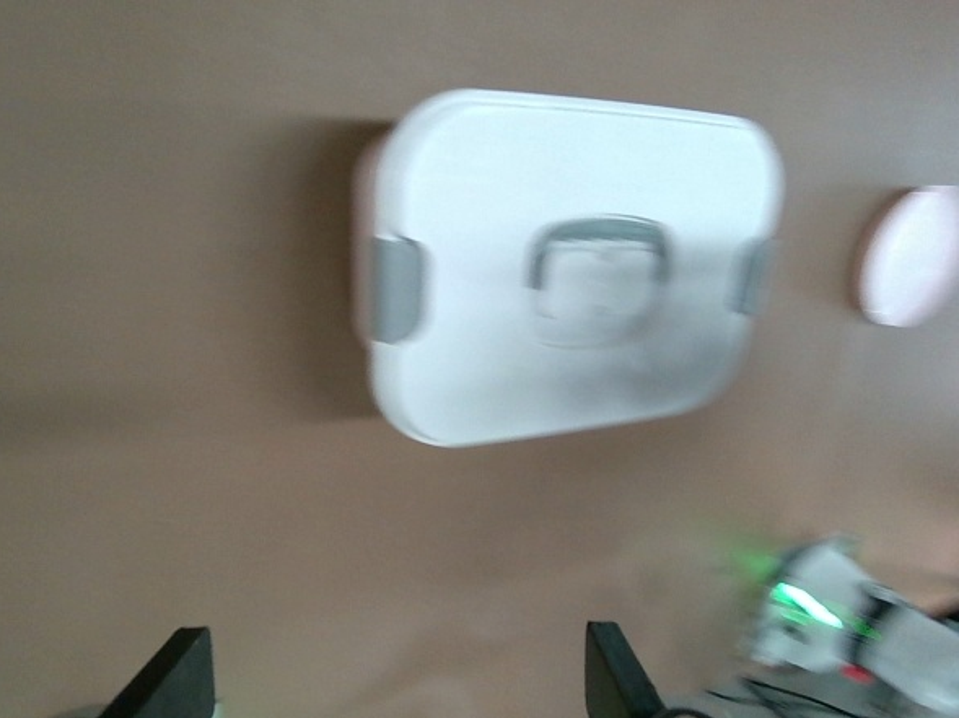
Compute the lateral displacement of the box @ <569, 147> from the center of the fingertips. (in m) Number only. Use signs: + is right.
0.09
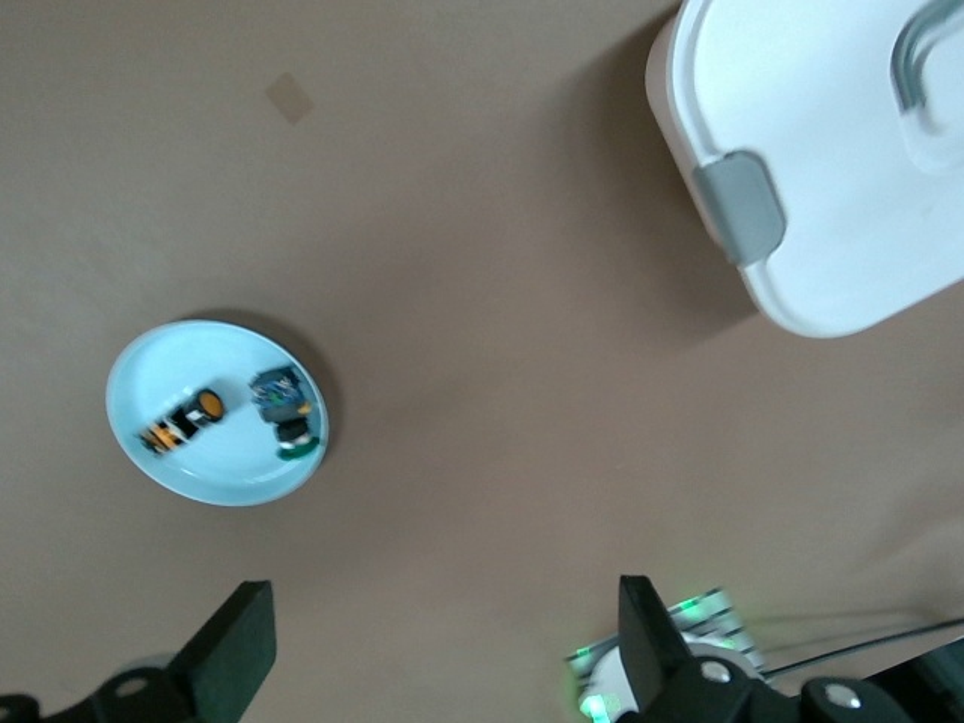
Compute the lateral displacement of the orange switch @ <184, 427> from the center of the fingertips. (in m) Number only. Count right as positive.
-0.25
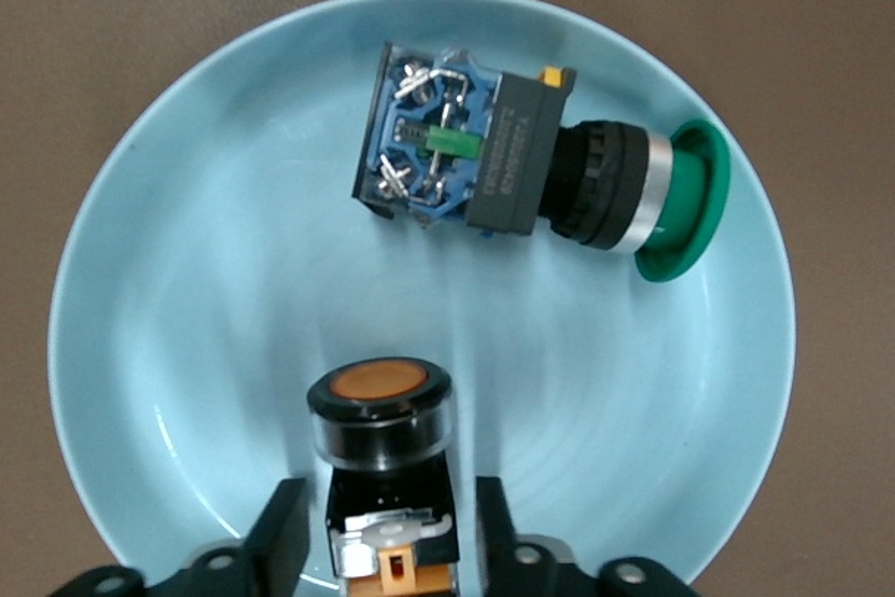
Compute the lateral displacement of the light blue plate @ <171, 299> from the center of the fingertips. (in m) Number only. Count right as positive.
-0.06
